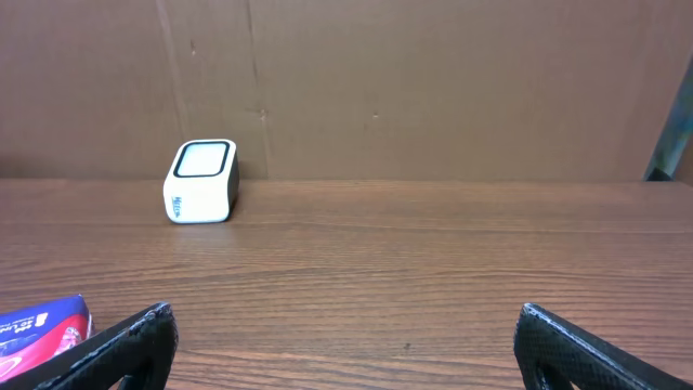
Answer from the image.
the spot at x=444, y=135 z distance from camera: 24 inches
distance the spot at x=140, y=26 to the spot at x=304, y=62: 11 inches
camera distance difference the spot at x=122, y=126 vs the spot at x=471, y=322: 12 inches
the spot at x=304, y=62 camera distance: 22 inches
